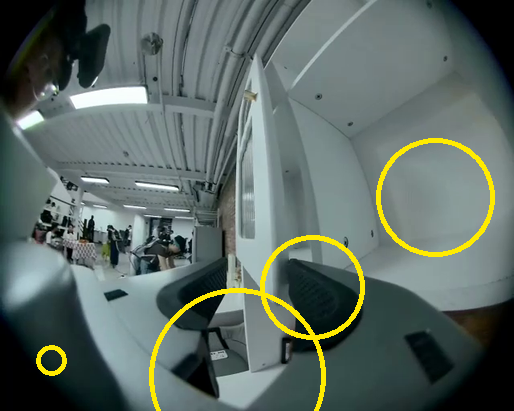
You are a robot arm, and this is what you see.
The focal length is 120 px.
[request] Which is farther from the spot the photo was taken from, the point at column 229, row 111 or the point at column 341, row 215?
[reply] In this photo, of the point at column 229, row 111 and the point at column 341, row 215, the more distant one is the point at column 229, row 111.
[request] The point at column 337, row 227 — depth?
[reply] The range from the camera to the point at column 337, row 227 is 139 mm.
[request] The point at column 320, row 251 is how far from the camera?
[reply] The photo places the point at column 320, row 251 at a depth of 116 mm.
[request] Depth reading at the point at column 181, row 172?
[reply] The point at column 181, row 172 lies at roughly 2641 mm from the camera.
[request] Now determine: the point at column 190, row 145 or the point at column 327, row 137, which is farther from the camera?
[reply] Between the point at column 327, row 137 and the point at column 190, row 145, the one that lies farther from the camera is the point at column 190, row 145.
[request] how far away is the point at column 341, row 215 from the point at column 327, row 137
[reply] The distance from the point at column 327, row 137 to the point at column 341, row 215 is 153 mm.
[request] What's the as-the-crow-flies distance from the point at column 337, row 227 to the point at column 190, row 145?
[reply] The direct distance between the point at column 337, row 227 and the point at column 190, row 145 works out to 2457 mm.
